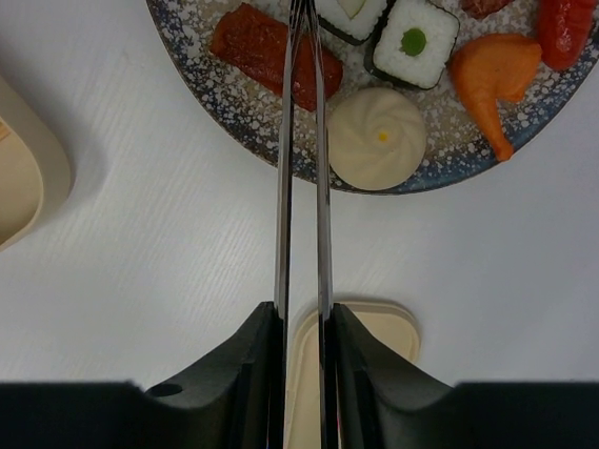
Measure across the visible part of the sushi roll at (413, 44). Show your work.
Actual size ≈ 4.0 cm
Opposite edges: (382, 29), (447, 61)
Size in the image = √((447 - 382)² + (61 - 29)²) = 72 px
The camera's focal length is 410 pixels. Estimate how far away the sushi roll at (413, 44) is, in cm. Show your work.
Depth = focal length · actual size / size in the image = 410 · 4.0 / 72 = 22.8 cm
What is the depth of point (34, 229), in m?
0.266
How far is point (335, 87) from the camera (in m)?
0.240
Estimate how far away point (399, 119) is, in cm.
22.3
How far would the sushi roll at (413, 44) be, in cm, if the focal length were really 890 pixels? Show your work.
Depth = focal length · actual size / size in the image = 890 · 4.0 / 72 = 49.4 cm
